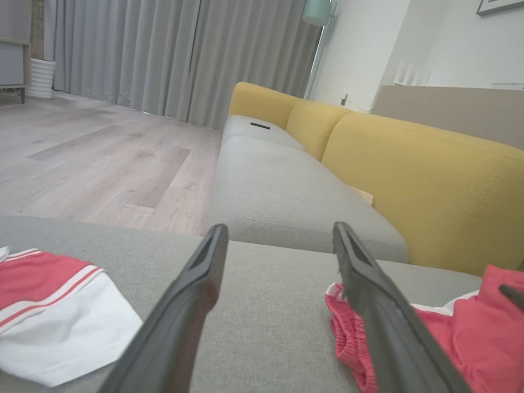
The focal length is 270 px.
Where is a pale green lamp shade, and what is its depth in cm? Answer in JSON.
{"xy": [313, 18], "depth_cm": 284.5}
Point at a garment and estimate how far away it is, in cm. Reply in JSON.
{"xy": [488, 336], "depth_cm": 25.3}
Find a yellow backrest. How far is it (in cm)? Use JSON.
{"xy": [466, 192], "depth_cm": 70.8}
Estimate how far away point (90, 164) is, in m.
1.472
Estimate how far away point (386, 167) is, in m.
1.057
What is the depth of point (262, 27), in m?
3.237
